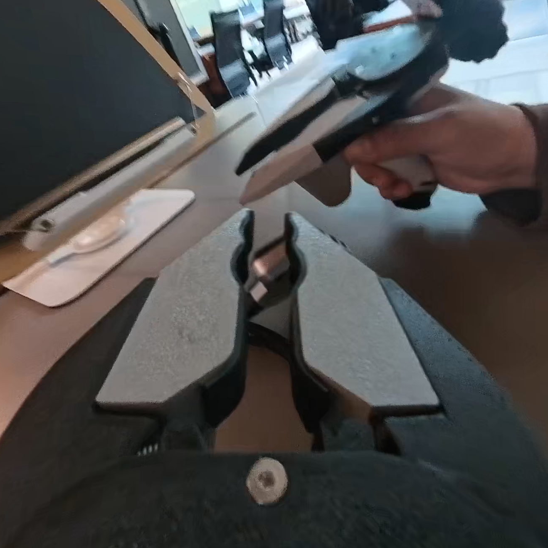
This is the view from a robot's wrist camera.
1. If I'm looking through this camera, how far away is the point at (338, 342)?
~0.078 m
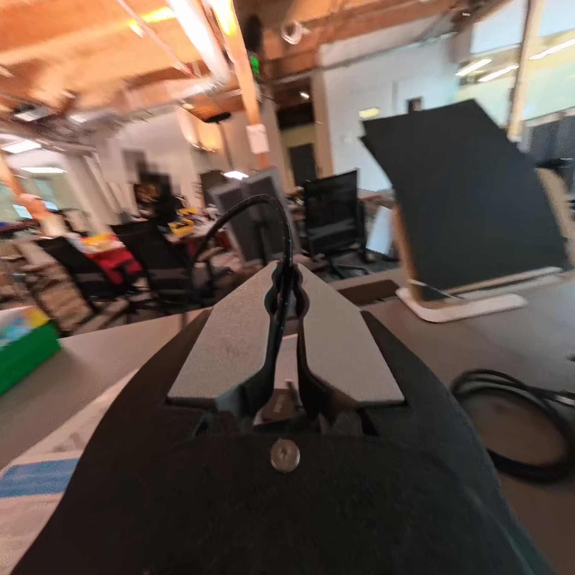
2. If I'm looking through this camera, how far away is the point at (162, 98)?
~4.402 m
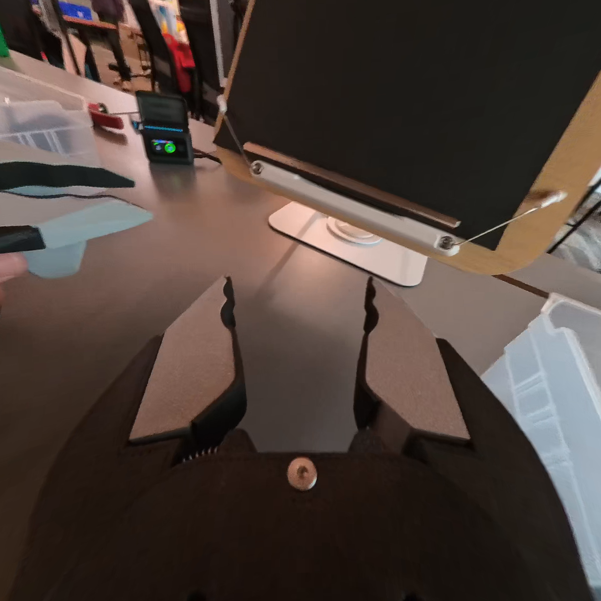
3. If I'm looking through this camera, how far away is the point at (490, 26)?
~0.197 m
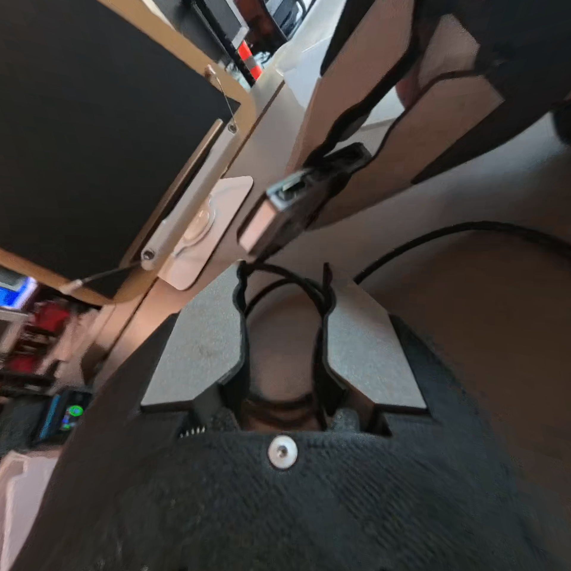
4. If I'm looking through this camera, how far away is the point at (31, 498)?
~0.186 m
